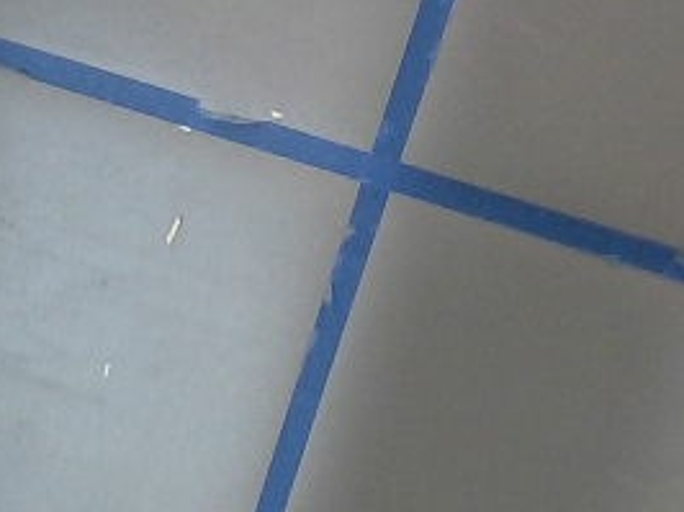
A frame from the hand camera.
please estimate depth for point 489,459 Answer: About 40.8 centimetres.
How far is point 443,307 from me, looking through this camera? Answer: Depth: 39.9 centimetres.
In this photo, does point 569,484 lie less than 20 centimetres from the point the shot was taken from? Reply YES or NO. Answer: NO
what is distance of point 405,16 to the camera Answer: 38.3 centimetres, roughly.
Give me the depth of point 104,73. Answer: About 39.0 centimetres from the camera.
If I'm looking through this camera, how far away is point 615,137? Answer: That's 38.7 centimetres.
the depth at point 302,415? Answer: It's about 40.8 centimetres away.
